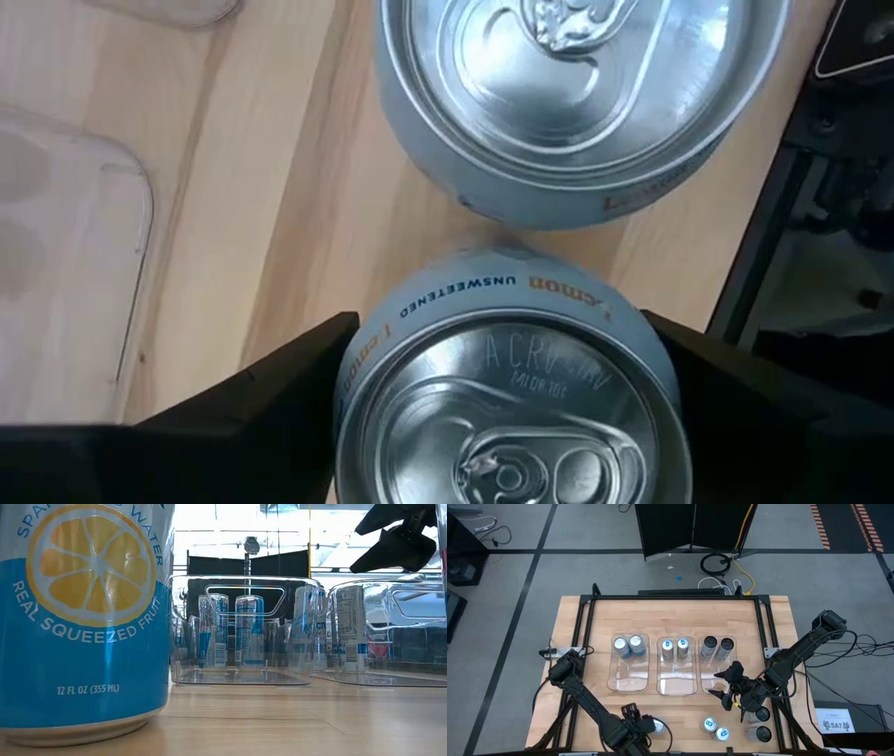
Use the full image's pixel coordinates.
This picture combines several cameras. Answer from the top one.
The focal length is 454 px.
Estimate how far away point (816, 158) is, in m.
0.17
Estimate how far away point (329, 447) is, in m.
0.08
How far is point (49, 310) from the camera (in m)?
0.21
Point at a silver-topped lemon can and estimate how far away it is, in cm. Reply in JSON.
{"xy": [506, 418], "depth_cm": 7.4}
